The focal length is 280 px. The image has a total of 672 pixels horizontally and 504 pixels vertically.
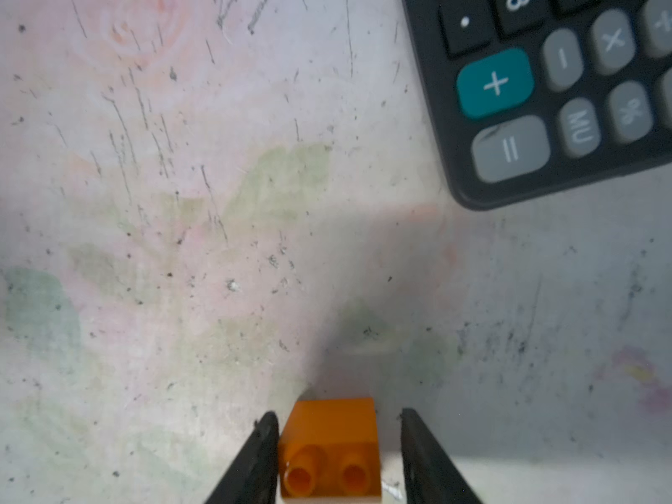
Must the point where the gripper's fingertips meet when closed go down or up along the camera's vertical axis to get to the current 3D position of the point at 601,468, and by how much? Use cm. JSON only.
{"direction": "down", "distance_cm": 2.3}

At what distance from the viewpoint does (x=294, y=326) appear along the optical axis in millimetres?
117

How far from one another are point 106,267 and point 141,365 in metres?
0.043

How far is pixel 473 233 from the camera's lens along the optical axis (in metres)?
0.114

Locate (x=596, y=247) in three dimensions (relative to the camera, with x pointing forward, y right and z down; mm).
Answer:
(110, 100, -2)

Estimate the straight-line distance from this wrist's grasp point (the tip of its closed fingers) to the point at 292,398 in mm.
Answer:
28

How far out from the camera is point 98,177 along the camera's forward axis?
0.415ft

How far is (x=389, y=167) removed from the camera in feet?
0.385

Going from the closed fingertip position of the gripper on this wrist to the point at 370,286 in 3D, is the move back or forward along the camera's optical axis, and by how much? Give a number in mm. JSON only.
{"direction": "forward", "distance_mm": 22}

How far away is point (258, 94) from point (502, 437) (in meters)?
0.163

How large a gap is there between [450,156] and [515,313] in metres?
0.062

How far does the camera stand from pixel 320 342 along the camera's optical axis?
116 mm

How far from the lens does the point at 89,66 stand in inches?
5.09

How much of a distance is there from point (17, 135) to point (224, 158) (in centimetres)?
10.0

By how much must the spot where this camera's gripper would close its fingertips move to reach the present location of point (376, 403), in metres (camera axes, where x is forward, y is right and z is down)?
(0.019, 0.017, 0.003)

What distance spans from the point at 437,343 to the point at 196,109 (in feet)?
0.449

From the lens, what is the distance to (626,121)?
3.68 inches

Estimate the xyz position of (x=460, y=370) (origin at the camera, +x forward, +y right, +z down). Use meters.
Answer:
(0.111, 0.049, 0.044)

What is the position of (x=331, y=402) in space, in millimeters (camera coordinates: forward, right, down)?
(111, -2, 56)

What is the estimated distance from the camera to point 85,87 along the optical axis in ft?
0.423

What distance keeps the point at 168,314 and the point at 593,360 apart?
171mm

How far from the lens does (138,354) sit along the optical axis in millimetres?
121
